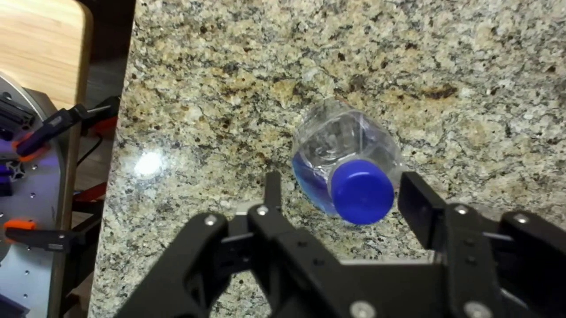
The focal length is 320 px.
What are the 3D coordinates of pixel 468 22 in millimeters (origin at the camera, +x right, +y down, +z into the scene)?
(168, -126, 297)

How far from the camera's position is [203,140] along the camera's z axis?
1.107ft

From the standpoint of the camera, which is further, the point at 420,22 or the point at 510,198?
the point at 510,198

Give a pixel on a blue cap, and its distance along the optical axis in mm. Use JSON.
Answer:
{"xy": [362, 191], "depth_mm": 155}

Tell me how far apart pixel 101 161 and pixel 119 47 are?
16.35 inches

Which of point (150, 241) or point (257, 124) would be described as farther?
point (150, 241)

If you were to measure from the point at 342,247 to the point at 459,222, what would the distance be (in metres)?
0.259

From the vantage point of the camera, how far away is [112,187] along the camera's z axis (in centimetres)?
35.7

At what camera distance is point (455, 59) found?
306 mm

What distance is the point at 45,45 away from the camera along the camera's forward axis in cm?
37.9

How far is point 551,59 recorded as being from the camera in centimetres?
30.2

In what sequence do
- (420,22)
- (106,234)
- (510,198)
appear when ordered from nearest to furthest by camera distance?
(420,22)
(510,198)
(106,234)

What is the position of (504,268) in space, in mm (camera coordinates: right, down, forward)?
(78, 39, 115)

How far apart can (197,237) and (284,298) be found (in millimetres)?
34

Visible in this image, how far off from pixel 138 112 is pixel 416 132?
0.929 feet

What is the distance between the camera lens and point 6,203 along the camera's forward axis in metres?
0.425

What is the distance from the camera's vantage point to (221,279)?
115 mm

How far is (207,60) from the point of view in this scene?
1.038ft
